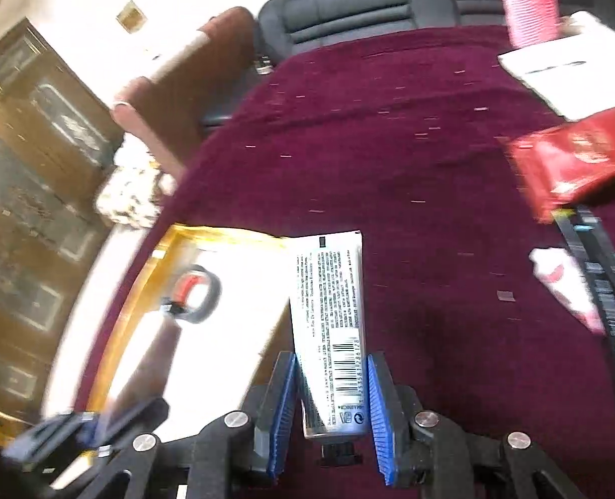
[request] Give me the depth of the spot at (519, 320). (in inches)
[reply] 6.4 in.
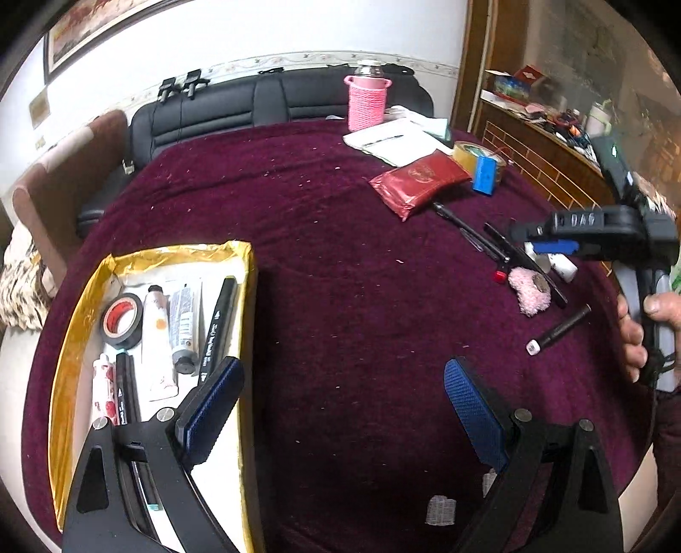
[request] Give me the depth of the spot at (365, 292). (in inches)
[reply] 9.5 in.
